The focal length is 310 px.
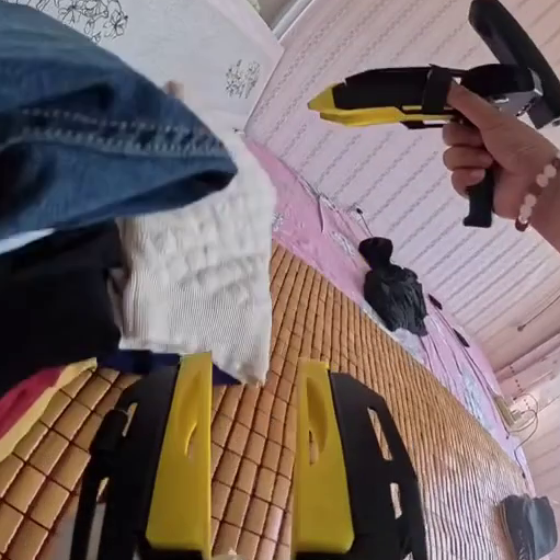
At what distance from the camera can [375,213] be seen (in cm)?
166.2

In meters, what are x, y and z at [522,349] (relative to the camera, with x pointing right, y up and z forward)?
(1.733, -0.379, 1.779)

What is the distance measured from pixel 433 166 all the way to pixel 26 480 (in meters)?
1.802

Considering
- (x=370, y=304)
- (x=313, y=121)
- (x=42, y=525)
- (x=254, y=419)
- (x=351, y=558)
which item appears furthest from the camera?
(x=313, y=121)

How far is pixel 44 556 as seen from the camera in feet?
0.403

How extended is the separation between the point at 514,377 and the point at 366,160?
1706 millimetres

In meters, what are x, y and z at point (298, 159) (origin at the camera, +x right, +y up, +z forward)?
(0.101, 0.640, 1.605)

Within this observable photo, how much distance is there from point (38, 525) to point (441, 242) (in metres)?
1.912

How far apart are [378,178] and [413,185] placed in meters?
0.188

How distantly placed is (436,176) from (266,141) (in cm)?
88.7

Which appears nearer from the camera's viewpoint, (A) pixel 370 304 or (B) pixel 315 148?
(A) pixel 370 304

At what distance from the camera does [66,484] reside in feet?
0.582

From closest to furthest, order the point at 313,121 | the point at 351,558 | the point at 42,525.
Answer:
the point at 351,558 < the point at 42,525 < the point at 313,121

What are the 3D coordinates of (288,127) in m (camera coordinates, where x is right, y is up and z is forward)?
(0.052, 0.789, 1.531)

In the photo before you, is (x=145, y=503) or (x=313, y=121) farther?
(x=313, y=121)

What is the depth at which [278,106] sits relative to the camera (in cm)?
148.5

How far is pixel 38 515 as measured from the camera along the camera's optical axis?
0.473 ft

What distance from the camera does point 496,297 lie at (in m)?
1.692

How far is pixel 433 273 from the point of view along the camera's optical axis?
1739 millimetres

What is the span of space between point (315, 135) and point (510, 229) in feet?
3.856

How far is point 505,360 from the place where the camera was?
1.846m

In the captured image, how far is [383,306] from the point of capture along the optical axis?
0.876 m
